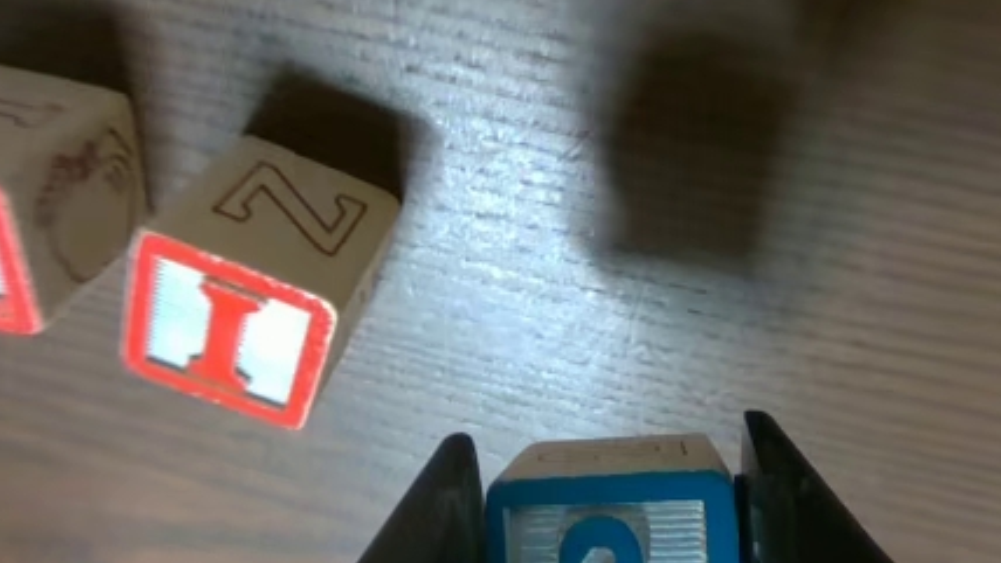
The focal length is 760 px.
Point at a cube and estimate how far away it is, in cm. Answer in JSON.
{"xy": [611, 526], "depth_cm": 8.2}
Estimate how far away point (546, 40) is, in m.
0.114
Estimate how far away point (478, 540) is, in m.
0.085
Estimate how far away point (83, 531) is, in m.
0.193
